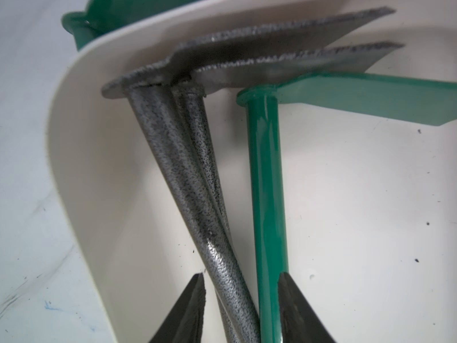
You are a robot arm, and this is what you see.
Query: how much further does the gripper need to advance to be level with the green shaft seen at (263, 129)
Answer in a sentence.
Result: Counting only the direction the gripper points, the green shaft seen at (263, 129) is ahead of the jaw tips by 5 centimeters.
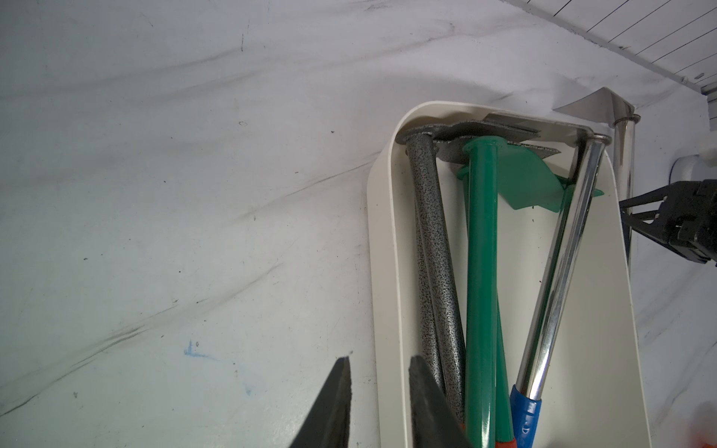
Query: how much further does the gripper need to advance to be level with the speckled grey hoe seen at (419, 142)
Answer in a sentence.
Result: Counting only the direction the gripper points, the speckled grey hoe seen at (419, 142) is ahead of the jaw tips by 15 centimeters.
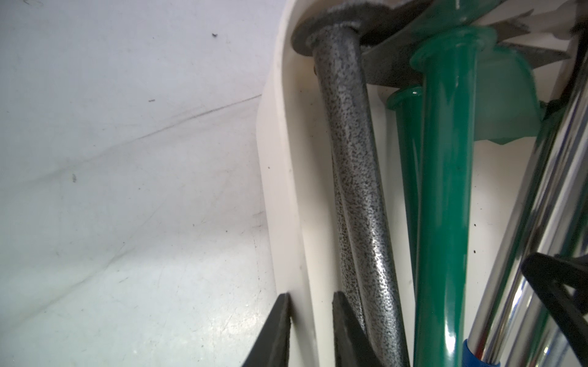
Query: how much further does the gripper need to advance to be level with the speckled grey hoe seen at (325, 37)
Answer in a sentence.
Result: Counting only the direction the gripper points, the speckled grey hoe seen at (325, 37) is ahead of the jaw tips by 4 centimeters.
